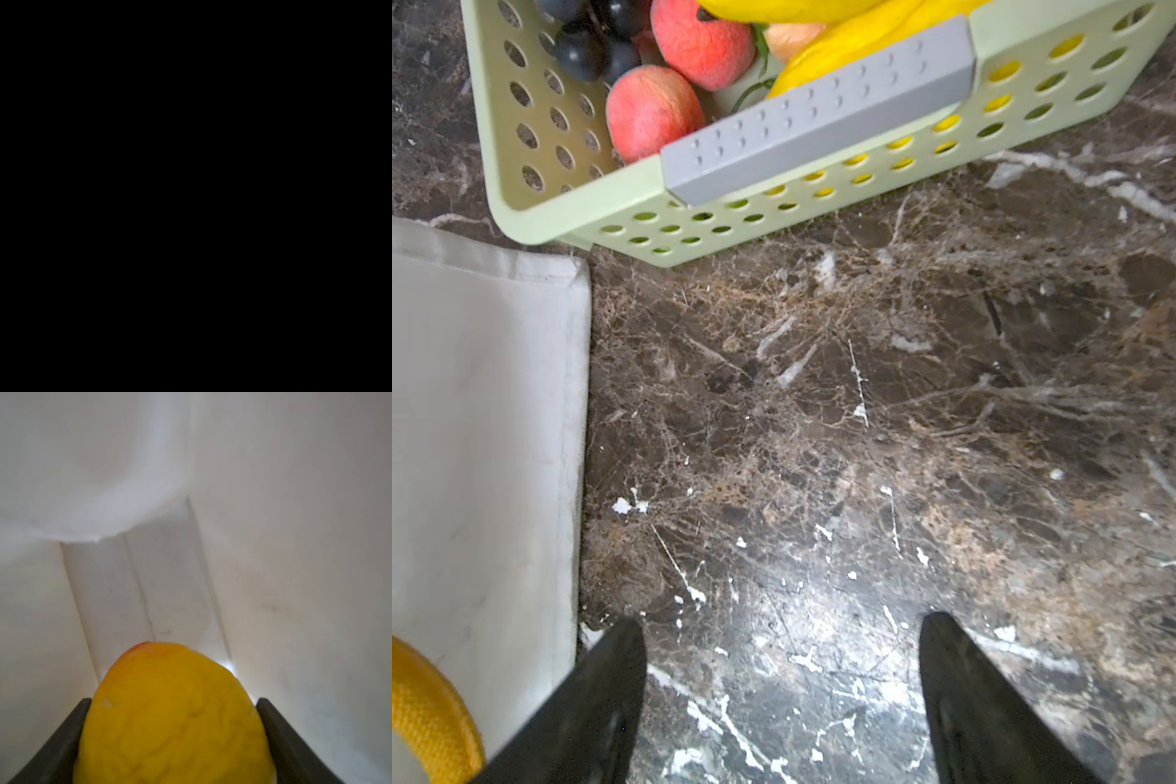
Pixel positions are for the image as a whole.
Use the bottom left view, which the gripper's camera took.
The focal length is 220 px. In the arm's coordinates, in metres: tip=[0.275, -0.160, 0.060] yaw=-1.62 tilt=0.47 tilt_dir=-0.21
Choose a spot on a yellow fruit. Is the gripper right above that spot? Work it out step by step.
Yellow fruit: pixel (168, 731)
Spot straight below the gripper: (165, 670)
Error right in the picture ≈ -0.004 m
Error up in the picture ≈ 0.013 m, after correcting for the viewing angle (in raw pixels, the point is below the landing spot)
Picture right, in the arm's axes = (cos(yaw), sin(yaw)) = (cos(-1.62), sin(-1.62)) = (-0.049, -0.999)
Picture up, in the arm's axes = (-sin(yaw), cos(yaw)) = (0.999, -0.049)
Move = error right * picture right + error up * picture up = -0.004 * (-0.049, -0.999) + 0.013 * (0.999, -0.049) = (0.013, 0.003) m
Target = tip + move = (0.275, -0.160) + (0.013, 0.003) = (0.288, -0.157) m
Length of the move = sqrt(0.013^2 + 0.003^2) = 0.013 m
Lined up (within 0.02 m)? 0.013 < 0.02, so yes
